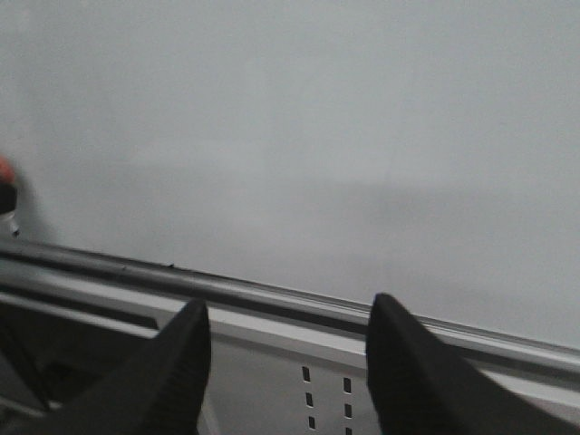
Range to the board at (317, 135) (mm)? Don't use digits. two hundred sixty-two millimetres
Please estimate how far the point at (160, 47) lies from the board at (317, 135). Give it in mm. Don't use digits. one hundred six millimetres
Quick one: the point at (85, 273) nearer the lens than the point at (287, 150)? no
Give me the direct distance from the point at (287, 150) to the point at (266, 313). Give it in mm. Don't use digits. one hundred sixty-four millimetres
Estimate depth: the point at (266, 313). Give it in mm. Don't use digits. three hundred seventy-nine millimetres
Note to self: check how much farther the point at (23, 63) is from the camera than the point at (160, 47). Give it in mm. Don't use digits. forty-four millimetres
